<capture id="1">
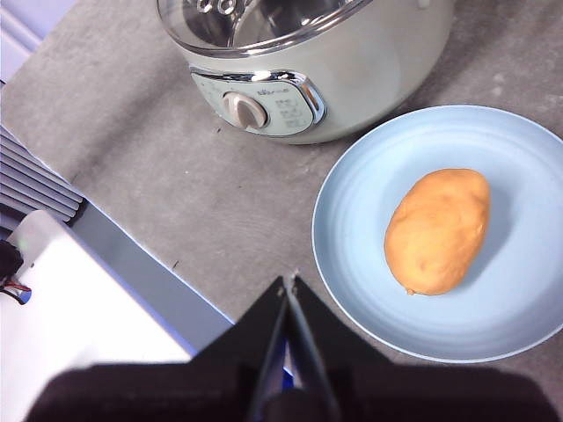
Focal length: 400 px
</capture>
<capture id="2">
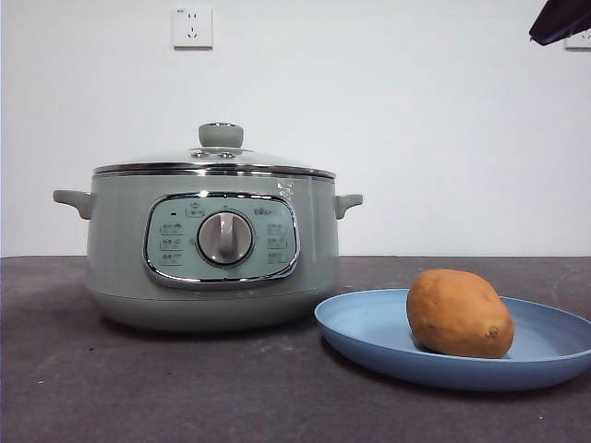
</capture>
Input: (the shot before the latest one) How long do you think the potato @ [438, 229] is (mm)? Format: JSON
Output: {"estimate_mm": 94}
